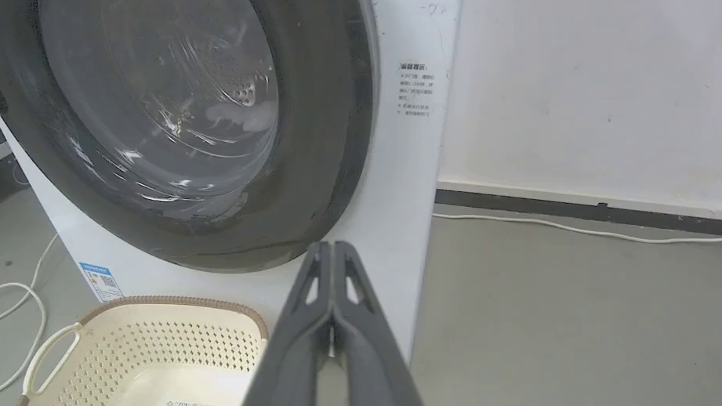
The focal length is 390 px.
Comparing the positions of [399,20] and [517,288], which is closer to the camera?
[399,20]

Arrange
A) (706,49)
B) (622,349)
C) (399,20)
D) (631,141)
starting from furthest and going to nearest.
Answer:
(631,141), (706,49), (622,349), (399,20)

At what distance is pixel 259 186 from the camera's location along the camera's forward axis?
40.8cm

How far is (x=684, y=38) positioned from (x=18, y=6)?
1.029 meters

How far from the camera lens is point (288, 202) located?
0.400m

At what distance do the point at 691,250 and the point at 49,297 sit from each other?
4.648ft

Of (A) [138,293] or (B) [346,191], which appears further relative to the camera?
(A) [138,293]

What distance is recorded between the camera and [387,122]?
0.377 meters

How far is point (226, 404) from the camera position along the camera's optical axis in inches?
22.29

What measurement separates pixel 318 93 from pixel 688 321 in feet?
2.657

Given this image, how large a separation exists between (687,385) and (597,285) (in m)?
0.225

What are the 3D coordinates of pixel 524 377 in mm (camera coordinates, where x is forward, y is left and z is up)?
(635, -268, -286)

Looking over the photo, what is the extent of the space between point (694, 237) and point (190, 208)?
1.069 metres

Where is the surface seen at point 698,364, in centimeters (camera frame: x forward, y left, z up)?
(65.4, -56.3, -26.8)

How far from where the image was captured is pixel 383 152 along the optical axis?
1.296ft

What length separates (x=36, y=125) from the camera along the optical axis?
44.7cm

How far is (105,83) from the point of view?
0.480 metres

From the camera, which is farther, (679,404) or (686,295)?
(686,295)

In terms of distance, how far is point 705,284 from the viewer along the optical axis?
0.804 metres

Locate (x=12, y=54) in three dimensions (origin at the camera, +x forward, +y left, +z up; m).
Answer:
(0.408, 0.404, 0.175)

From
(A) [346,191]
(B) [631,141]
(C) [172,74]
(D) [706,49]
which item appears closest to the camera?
(A) [346,191]

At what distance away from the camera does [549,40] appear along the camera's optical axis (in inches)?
31.39

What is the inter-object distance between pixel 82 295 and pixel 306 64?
0.776 meters
